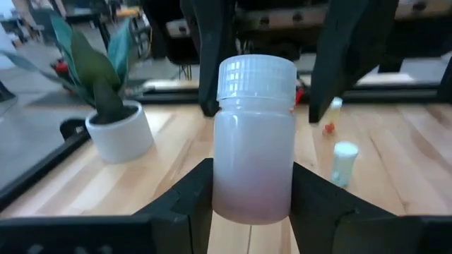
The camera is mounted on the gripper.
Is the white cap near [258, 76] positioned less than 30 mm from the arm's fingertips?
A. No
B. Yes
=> A
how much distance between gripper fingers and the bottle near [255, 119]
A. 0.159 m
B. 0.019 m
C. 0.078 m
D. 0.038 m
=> D
